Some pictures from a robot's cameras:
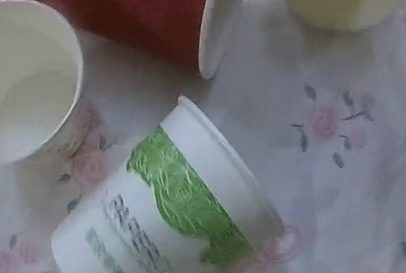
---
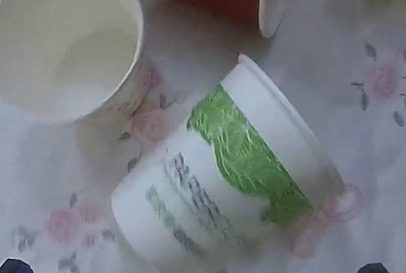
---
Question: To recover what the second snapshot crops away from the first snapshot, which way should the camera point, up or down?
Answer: up

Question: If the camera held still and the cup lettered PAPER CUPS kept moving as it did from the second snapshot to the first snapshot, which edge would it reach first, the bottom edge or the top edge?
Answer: the bottom edge

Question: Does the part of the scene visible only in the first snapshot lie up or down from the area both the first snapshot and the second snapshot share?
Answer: up

